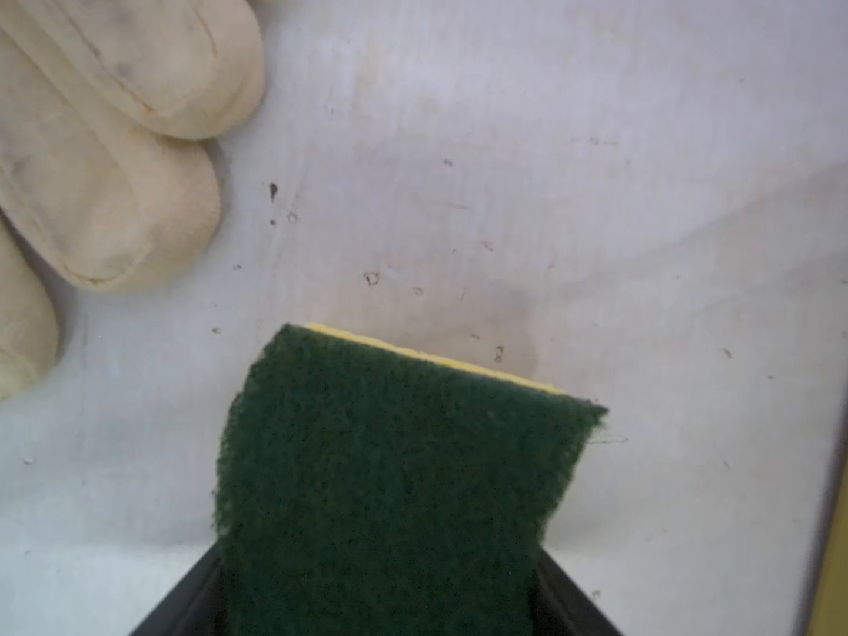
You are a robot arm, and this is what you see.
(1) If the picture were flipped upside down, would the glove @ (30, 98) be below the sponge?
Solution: yes
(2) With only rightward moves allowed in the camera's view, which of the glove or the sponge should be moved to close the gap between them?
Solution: the glove
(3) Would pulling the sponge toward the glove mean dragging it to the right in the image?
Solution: no
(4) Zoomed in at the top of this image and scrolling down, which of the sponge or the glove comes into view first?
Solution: the glove
